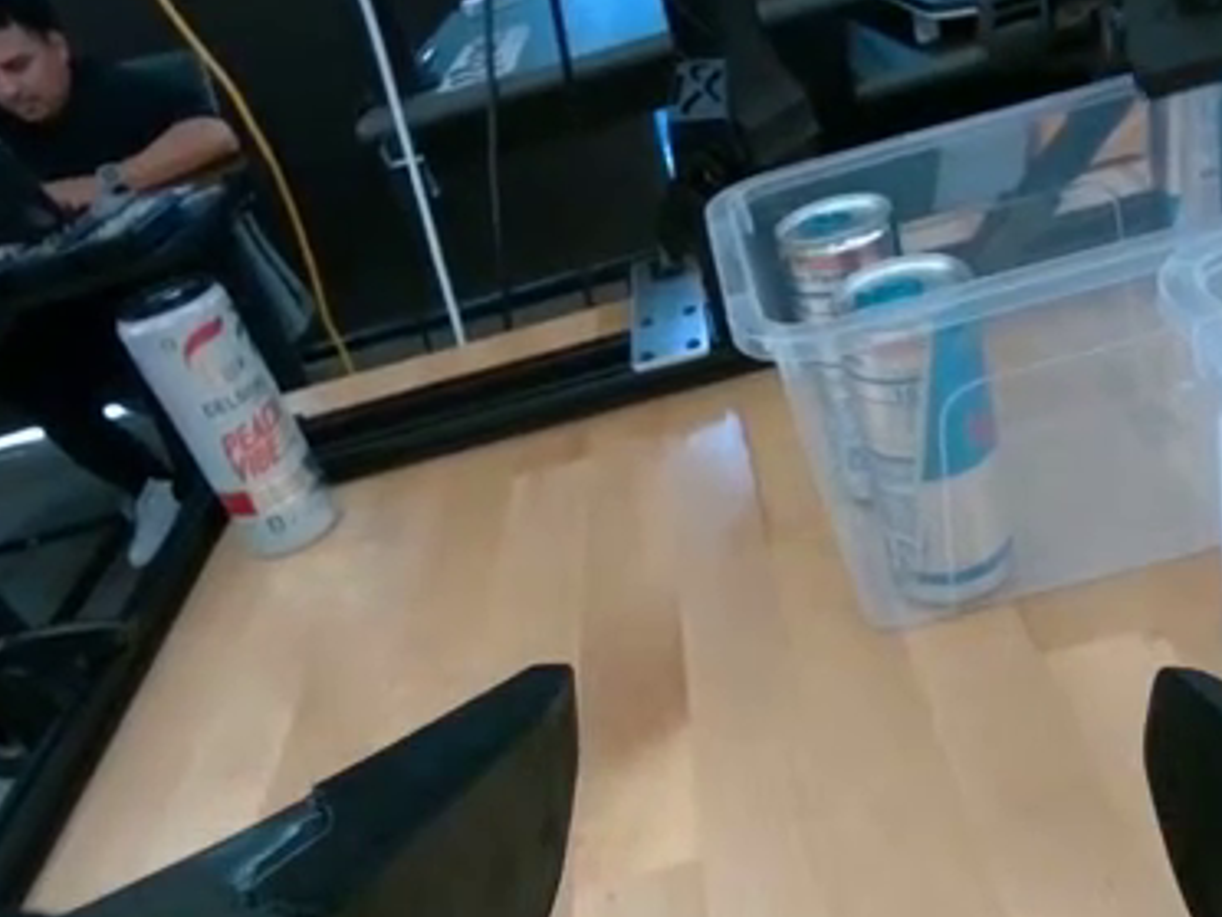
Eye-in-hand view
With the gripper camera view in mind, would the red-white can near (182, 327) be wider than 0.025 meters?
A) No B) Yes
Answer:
B)
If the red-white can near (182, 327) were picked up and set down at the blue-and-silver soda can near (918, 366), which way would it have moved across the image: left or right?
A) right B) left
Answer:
A)
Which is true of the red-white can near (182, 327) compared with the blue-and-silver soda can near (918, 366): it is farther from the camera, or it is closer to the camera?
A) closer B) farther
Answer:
B)
